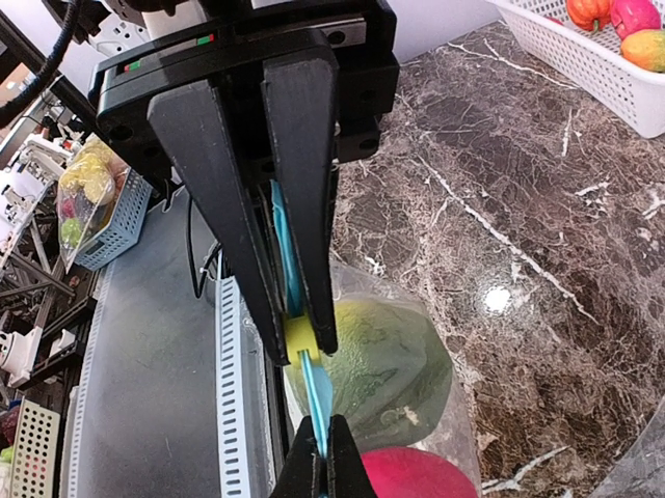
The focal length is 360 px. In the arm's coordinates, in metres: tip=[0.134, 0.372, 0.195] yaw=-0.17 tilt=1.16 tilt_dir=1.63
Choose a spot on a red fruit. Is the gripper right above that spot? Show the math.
Red fruit: pixel (402, 472)
Spot straight below the gripper: (379, 444)
Gap right in the image ≈ 0.009 m
Gap up in the image ≈ -0.013 m
Image right, in the arm's axes = (cos(yaw), sin(yaw)) = (cos(-0.17), sin(-0.17)) = (0.986, -0.169)
Image up, in the arm's axes = (-sin(yaw), cos(yaw)) = (0.169, 0.986)
Move = gap right * image right + gap up * image up = 0.009 * (0.986, -0.169) + (-0.013) * (0.169, 0.986) = (0.007, -0.014) m
Target = tip + move = (0.134, 0.372) + (0.007, -0.014) = (0.141, 0.358) m
Length of the move = sqrt(0.007^2 + (-0.014)^2) = 0.016 m
Lined up (within 0.02 m)? 0.016 < 0.02, so yes
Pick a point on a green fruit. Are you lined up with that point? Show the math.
Green fruit: pixel (389, 370)
Spot straight below the gripper: (379, 444)
Gap right in the image ≈ 0.010 m
Gap up in the image ≈ 0.027 m
Image right, in the arm's axes = (cos(yaw), sin(yaw)) = (cos(-0.17), sin(-0.17)) = (0.986, -0.169)
Image up, in the arm's axes = (-sin(yaw), cos(yaw)) = (0.169, 0.986)
Move = gap right * image right + gap up * image up = 0.010 * (0.986, -0.169) + 0.027 * (0.169, 0.986) = (0.014, 0.025) m
Target = tip + move = (0.134, 0.372) + (0.014, 0.025) = (0.148, 0.397) m
Length of the move = sqrt(0.014^2 + 0.025^2) = 0.029 m
Lined up (within 0.02 m)? 0.029 >= 0.02, so no
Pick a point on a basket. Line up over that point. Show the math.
Basket: pixel (587, 57)
Spot straight below the gripper: (379, 444)
Gap right in the image ≈ 0.255 m
Gap up in the image ≈ 0.306 m
Image right, in the arm's axes = (cos(yaw), sin(yaw)) = (cos(-0.17), sin(-0.17)) = (0.986, -0.169)
Image up, in the arm's axes = (-sin(yaw), cos(yaw)) = (0.169, 0.986)
Move = gap right * image right + gap up * image up = 0.255 * (0.986, -0.169) + 0.306 * (0.169, 0.986) = (0.303, 0.259) m
Target = tip + move = (0.134, 0.372) + (0.303, 0.259) = (0.437, 0.631) m
Length of the move = sqrt(0.303^2 + 0.259^2) = 0.399 m
Lined up to begin with (within 0.02 m)? 0.399 >= 0.02, so no
